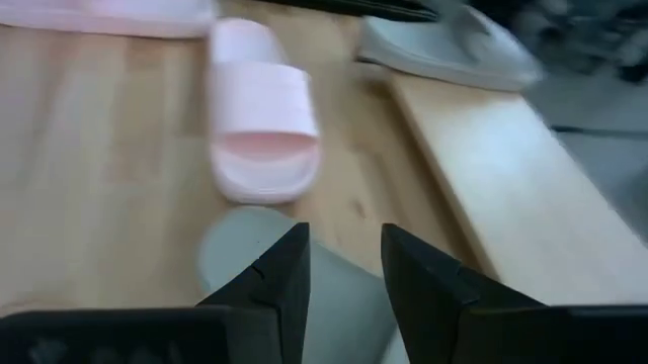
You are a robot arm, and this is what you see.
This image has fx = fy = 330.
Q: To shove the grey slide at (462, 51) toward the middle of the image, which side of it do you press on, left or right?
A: right
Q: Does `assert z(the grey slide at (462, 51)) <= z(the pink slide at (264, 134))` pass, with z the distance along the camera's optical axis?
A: no
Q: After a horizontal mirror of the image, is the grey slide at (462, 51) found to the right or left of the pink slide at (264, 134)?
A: left
